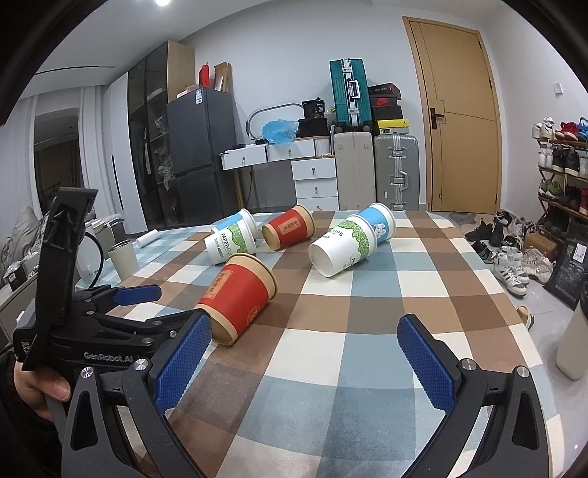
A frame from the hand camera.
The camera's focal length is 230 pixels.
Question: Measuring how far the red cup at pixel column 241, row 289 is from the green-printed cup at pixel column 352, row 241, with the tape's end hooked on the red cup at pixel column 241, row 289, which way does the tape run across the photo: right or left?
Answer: right

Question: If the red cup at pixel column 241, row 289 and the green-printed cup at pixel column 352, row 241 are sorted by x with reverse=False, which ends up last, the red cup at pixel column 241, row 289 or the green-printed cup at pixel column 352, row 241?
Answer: the green-printed cup

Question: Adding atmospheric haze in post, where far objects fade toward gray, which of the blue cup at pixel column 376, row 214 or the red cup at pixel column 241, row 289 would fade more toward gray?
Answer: the blue cup

